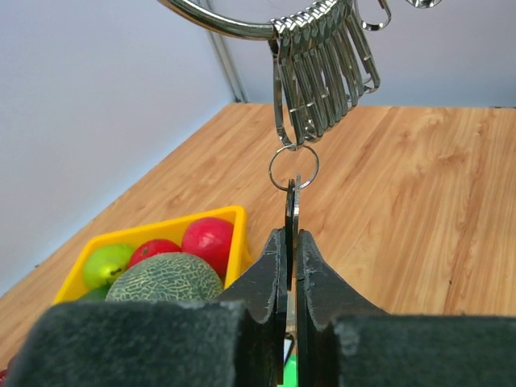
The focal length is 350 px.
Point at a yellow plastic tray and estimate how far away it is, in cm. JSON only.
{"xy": [168, 230], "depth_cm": 49.6}
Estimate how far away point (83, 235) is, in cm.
64.2
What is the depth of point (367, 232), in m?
0.47
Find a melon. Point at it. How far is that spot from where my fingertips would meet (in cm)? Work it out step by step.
Where the fingertips would meet: at (291, 237), depth: about 14.9 cm
Melon: at (173, 277), depth: about 33.9 cm
Forward = object depth - fingertip depth = 33.9 - 14.9 = 19.0 cm
Right of the fingertips: about -11.7 cm
Down from the fingertips: about 6.2 cm
Straight-line distance = sqrt(forward^2 + right^2 + down^2) = sqrt(19.0^2 + (-11.7)^2 + 6.2^2) = 23.2 cm
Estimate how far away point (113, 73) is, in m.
0.69
